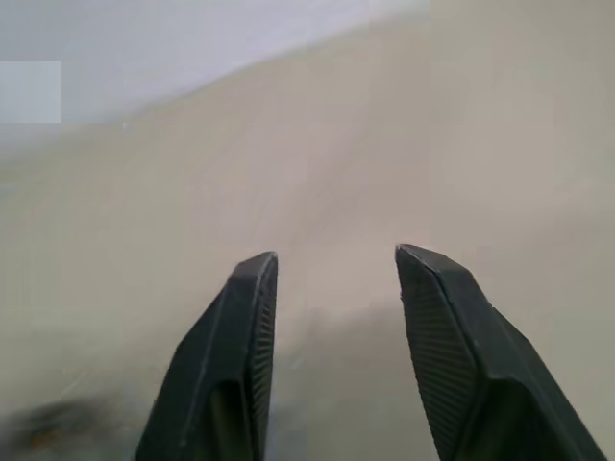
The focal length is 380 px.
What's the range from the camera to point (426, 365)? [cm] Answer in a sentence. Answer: The photo places point (426, 365) at a depth of 7.8 centimetres.
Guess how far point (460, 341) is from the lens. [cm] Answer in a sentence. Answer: The camera sees point (460, 341) at a depth of 6.3 centimetres.
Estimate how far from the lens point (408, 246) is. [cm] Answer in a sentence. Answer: From the lens, point (408, 246) is about 9.5 centimetres away.
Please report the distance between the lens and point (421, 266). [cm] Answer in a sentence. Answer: From the look of it, point (421, 266) is 8.1 centimetres from the camera.
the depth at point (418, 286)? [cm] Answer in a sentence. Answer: Point (418, 286) has a depth from the camera of 8.2 centimetres.
